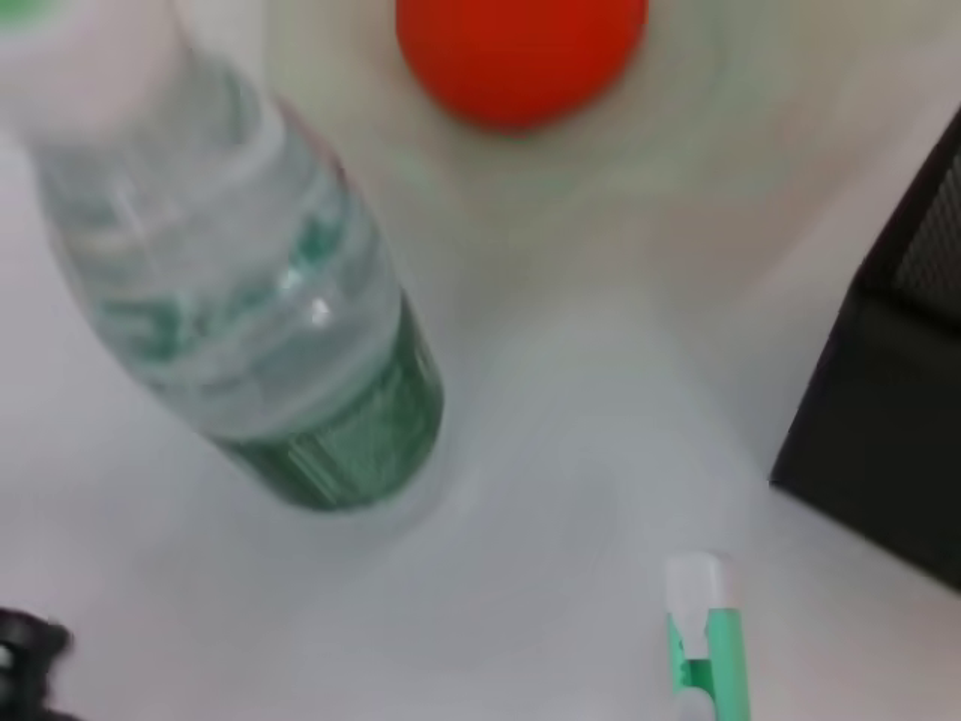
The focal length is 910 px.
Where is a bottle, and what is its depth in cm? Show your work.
Position in the image: (286, 316)
Edges: (91, 324), (340, 165)
Apparent span = √((340 − 91)² + (324 − 165)²) = 295 px
Physical span ≈ 5.6 cm
Distance = focal length × physical span ÷ apparent span = 910 × 5.6 ÷ 295 = 17.3 cm
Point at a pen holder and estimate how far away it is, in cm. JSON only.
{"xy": [901, 437], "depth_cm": 19.4}
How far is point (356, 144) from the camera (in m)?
0.33
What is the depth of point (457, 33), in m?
0.29
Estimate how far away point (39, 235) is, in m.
0.34
